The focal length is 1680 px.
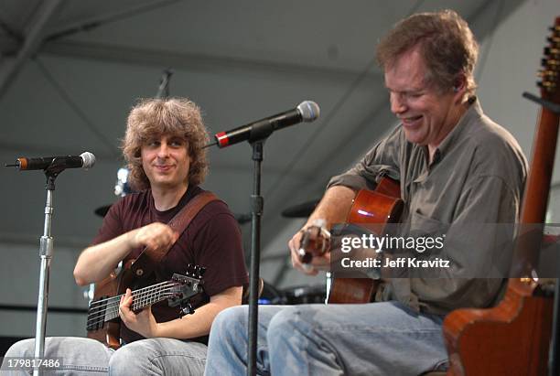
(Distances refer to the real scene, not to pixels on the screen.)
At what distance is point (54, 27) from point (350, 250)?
8.90 meters

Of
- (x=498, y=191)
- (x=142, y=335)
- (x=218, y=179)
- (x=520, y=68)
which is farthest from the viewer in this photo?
(x=218, y=179)

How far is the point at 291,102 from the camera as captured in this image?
1459 centimetres

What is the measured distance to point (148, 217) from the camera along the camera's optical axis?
6.89 m

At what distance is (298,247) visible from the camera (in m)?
4.84

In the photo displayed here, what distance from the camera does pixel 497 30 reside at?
511 inches

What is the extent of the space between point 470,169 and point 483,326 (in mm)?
552

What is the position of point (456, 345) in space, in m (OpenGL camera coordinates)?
(0.46, -0.41, -4.37)

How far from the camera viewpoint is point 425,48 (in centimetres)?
490

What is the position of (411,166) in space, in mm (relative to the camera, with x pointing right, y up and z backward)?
(422, 71, -5395)

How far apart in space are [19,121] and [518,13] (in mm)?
4319

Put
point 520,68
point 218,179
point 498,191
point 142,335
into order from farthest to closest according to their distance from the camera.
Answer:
point 218,179 → point 520,68 → point 142,335 → point 498,191

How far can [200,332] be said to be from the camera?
623 centimetres

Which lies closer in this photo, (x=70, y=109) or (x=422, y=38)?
(x=422, y=38)

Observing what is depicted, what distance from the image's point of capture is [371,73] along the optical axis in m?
14.4

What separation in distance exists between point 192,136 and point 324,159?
8.21m

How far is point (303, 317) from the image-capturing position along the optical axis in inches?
183

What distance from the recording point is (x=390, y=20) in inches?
541

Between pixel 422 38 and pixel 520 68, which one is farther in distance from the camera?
pixel 520 68

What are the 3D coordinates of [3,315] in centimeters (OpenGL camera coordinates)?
(-248, -114, -1501)

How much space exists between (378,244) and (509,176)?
0.48 m

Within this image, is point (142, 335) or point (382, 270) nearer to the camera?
point (382, 270)

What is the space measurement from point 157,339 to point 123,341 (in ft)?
1.92
